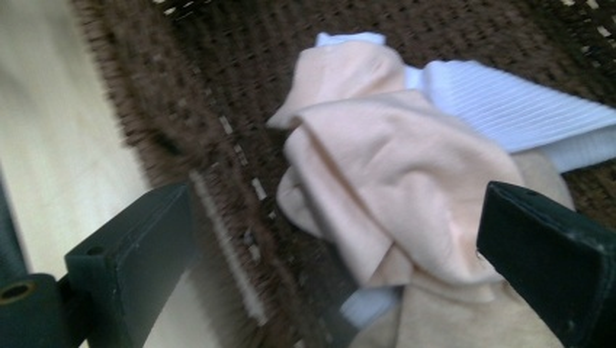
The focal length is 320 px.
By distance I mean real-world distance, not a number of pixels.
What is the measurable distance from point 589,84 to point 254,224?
23.2cm

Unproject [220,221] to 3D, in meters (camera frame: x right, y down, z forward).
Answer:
(-0.040, 0.022, 0.145)

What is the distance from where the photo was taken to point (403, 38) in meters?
0.227

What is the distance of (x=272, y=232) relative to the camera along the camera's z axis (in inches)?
7.91

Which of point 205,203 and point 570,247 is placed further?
point 205,203

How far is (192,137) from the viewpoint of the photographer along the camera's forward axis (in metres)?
0.151

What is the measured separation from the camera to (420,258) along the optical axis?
0.517ft

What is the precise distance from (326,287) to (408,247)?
0.064m

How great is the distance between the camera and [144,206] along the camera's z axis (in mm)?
76

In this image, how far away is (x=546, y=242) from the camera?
0.229 feet

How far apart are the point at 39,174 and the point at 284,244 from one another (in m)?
0.197

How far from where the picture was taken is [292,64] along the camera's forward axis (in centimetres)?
23.1

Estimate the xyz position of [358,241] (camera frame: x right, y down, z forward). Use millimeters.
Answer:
(27, 36, 167)

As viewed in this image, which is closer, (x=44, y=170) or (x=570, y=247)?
(x=570, y=247)

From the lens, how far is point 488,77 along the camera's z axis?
18.9cm

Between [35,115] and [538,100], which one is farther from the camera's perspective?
[35,115]

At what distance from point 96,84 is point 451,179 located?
0.269 meters

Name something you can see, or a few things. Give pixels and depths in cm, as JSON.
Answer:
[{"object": "white cloth", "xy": [509, 109], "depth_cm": 18.2}, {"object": "peach cloth", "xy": [378, 180], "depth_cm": 16.6}]
